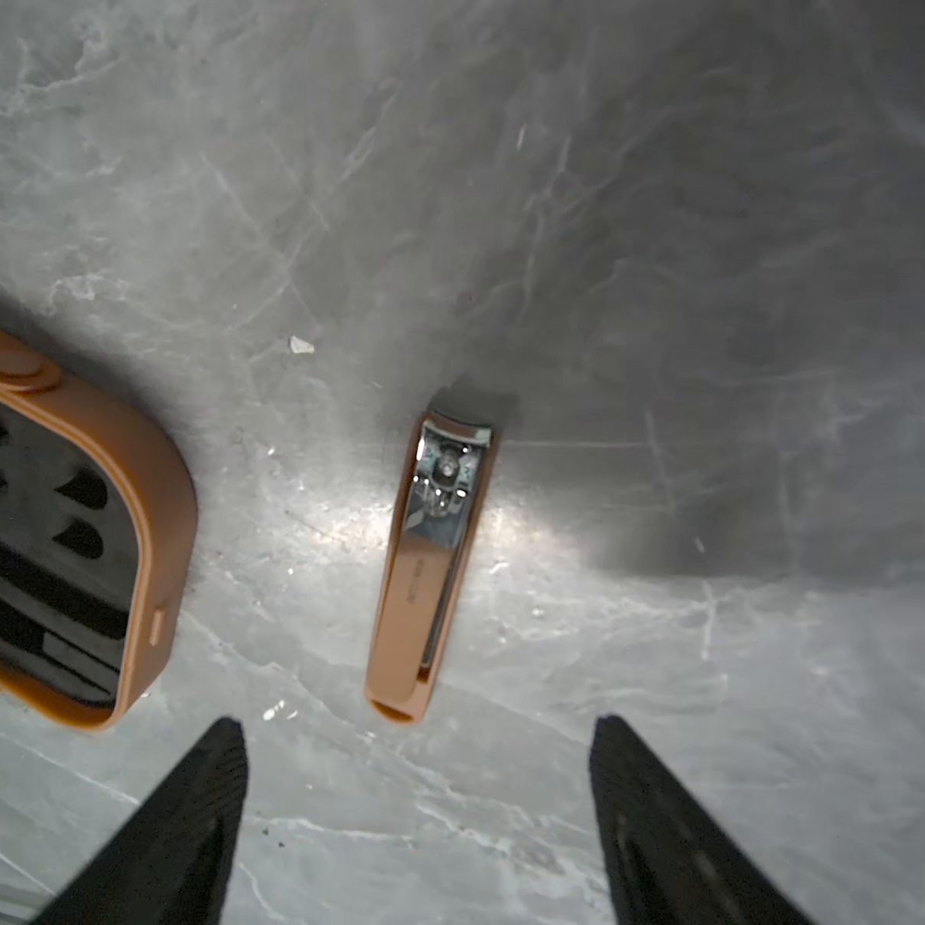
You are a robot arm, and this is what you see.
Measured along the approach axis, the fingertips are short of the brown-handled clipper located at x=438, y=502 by 1.9 inches.
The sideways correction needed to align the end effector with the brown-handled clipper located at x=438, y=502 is 0.4 inches to the right.
